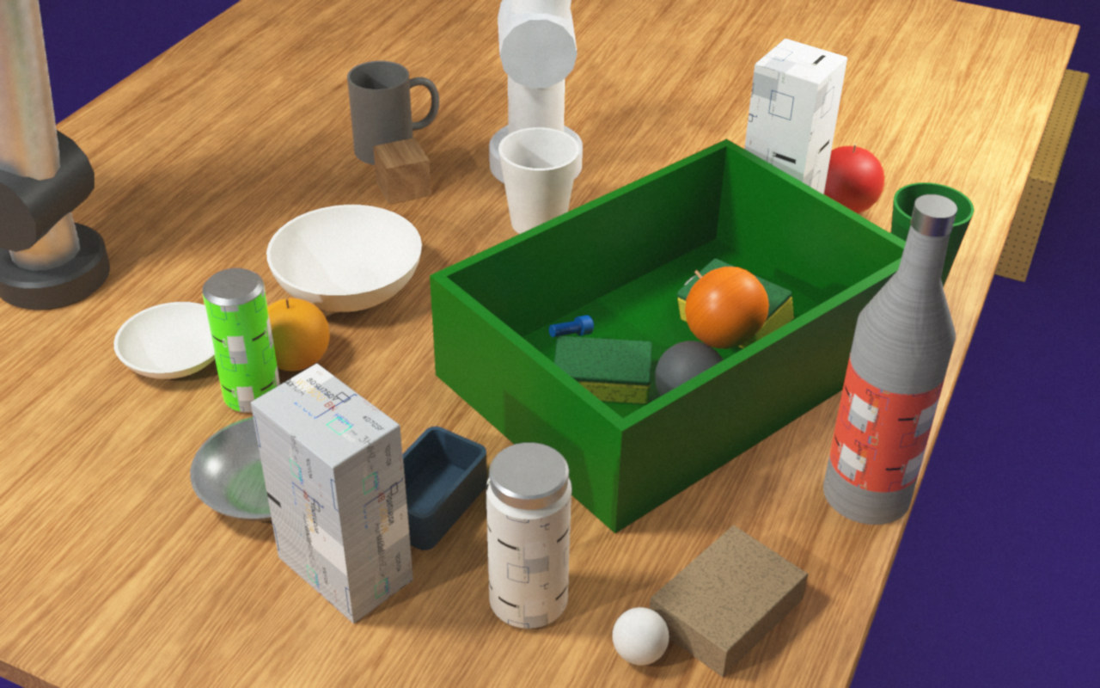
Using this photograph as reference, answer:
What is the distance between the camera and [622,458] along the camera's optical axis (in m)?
1.058

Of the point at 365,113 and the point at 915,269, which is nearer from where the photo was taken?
the point at 915,269

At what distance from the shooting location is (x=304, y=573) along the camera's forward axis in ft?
3.486

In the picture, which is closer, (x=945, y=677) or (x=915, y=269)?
(x=915, y=269)

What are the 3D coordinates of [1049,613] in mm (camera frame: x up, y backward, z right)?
(-400, -1956, 742)

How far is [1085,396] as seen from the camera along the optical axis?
7.633 feet

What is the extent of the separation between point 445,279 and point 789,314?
1.098 ft

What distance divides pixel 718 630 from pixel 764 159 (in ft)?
1.855

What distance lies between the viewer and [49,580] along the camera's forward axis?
42.05 inches

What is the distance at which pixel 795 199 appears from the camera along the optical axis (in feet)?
4.321

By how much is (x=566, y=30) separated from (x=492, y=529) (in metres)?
0.627

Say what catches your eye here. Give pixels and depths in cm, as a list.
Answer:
- bowl (166, 340): 129.4 cm
- tray (441, 482): 115.2 cm

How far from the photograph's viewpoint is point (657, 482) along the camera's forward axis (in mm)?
1116

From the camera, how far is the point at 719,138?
160.5 centimetres

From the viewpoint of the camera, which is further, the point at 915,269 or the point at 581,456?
the point at 581,456

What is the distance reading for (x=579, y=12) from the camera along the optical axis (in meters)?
1.862

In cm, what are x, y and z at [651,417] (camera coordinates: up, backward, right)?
(-5.9, -105.5, 8.2)

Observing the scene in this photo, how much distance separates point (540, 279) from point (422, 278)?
163mm
